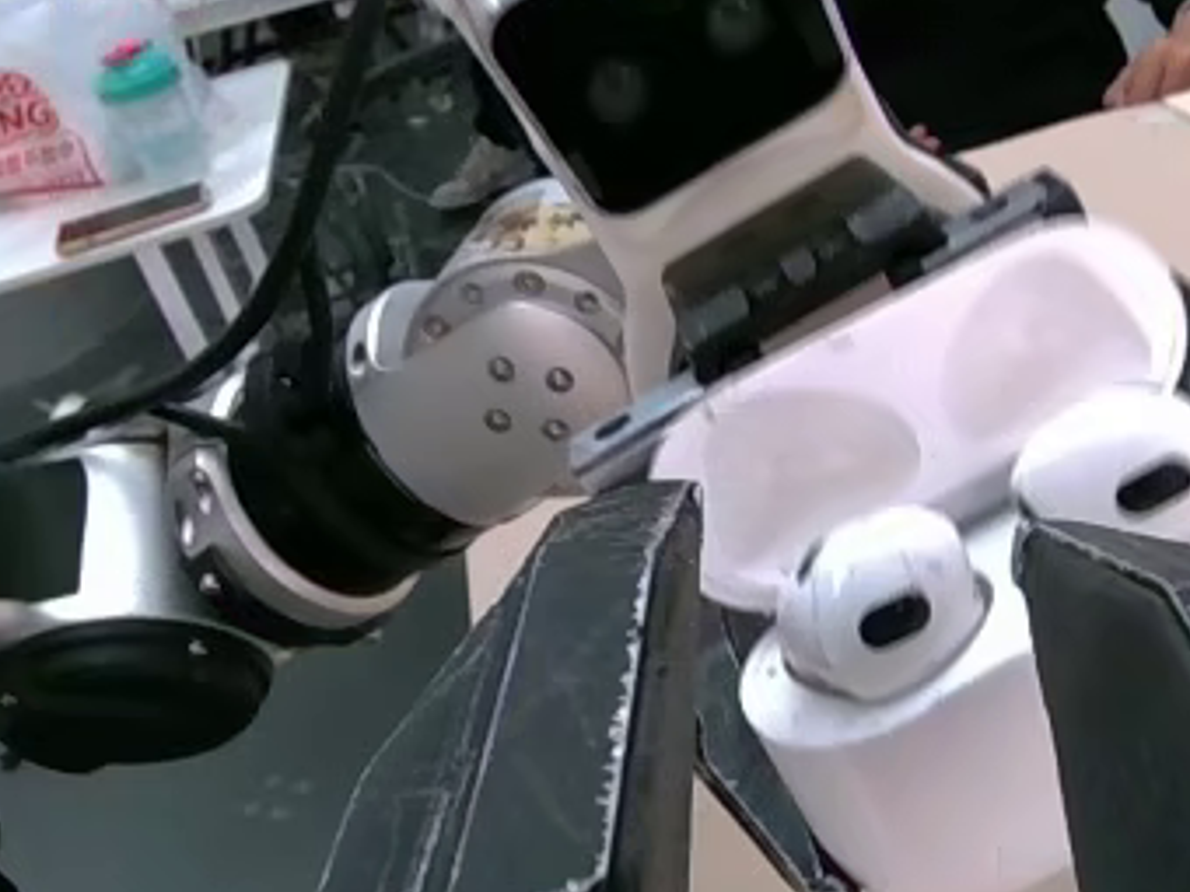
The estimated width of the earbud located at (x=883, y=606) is 1.9 cm.
